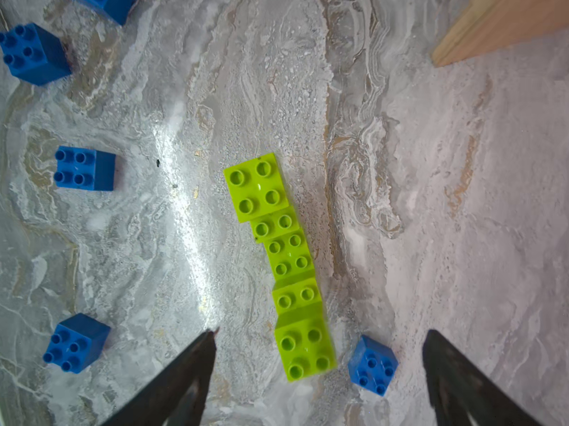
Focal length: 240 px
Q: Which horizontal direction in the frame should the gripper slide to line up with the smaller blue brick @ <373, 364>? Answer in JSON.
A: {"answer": "right"}
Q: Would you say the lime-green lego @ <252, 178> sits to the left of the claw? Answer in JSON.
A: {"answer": true}
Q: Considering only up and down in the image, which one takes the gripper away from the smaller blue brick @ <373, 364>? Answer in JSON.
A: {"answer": "up"}
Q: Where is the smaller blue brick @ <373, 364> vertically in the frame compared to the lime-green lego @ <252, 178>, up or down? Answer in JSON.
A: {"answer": "down"}
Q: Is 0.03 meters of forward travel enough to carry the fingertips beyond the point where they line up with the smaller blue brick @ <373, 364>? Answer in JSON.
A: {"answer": false}
